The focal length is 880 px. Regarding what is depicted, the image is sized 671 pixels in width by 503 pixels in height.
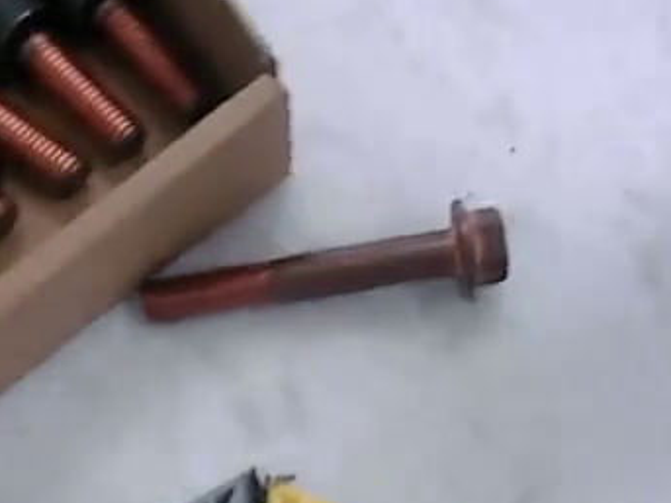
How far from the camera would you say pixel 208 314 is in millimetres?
191

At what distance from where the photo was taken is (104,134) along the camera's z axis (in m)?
0.19

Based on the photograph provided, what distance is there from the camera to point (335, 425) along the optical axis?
184mm

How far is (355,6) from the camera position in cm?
20.9

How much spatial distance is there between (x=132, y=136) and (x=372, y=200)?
5.4cm

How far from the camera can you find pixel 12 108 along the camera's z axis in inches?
7.53

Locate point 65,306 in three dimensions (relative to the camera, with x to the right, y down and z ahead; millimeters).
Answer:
(-53, 11, 171)

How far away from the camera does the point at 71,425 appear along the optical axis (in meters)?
0.18

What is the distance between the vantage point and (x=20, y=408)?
18.6 centimetres

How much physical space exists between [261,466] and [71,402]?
0.04 meters

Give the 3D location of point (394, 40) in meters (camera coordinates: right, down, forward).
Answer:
(0.013, -0.048, 0.207)

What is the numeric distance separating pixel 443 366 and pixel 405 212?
35 mm

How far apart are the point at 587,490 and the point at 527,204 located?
0.06 meters

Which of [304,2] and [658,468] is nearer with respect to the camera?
[658,468]

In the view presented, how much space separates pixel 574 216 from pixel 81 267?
0.344 ft

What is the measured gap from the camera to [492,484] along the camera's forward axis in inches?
7.10

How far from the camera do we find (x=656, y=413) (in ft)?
0.60

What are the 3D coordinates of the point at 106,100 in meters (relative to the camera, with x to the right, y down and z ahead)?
(-0.049, -0.032, 0.191)
